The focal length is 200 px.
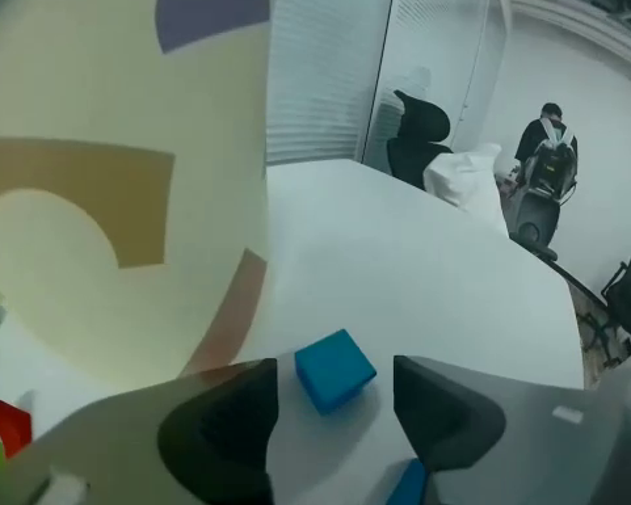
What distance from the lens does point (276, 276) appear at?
6.84 inches

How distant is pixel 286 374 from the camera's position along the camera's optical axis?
108mm

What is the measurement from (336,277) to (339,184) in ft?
0.799

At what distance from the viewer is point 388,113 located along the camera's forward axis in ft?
1.942

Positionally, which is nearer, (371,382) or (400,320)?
(371,382)

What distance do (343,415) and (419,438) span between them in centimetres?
4.7

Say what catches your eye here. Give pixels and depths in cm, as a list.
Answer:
- blue cube (337, 371): 8.1 cm

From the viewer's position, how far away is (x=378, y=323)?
0.454ft

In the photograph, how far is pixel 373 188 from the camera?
364mm

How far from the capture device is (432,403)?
0.050 m

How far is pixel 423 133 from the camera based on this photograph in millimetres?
582

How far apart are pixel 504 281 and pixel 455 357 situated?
5.73 inches

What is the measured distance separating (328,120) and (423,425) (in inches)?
24.18

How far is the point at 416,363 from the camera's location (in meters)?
0.066

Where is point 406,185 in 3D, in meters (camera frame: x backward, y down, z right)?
(-0.409, -0.155, 0.202)

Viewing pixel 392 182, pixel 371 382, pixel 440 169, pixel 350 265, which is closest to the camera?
pixel 371 382

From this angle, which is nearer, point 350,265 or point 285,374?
point 285,374

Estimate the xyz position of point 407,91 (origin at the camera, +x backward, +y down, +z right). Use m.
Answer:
(-0.580, -0.616, 0.325)
